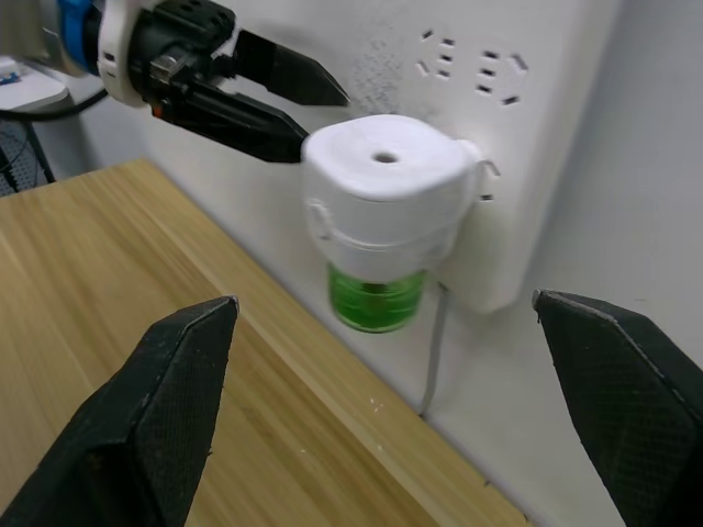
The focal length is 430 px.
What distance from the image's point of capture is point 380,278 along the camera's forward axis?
0.561 feet

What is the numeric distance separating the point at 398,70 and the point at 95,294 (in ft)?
1.218

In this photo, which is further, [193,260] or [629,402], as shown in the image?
[193,260]

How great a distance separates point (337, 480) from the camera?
0.317 meters

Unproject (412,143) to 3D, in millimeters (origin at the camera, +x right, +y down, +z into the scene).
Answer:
(23, -48, 171)

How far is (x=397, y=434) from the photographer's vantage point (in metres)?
0.350

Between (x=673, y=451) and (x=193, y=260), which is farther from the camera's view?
(x=193, y=260)

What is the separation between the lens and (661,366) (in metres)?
0.065

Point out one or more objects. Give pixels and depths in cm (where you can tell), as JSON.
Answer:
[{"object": "green liquid bottle", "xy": [378, 295], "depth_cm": 18.3}, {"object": "grey cable", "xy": [432, 361]}, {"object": "mosquito repellent heater", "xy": [388, 183], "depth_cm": 14.7}]

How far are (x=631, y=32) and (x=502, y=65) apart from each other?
4.7cm

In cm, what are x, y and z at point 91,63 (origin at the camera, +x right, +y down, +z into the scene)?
(-13.5, -10.3, 21.8)

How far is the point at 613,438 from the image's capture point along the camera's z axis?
0.243 ft

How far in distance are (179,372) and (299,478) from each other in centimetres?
28.1

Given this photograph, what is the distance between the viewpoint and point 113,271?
44.1 cm

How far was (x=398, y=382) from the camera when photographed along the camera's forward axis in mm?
387

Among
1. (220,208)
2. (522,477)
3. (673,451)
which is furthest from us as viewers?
(220,208)

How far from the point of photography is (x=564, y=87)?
0.152 meters

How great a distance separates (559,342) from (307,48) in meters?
0.245
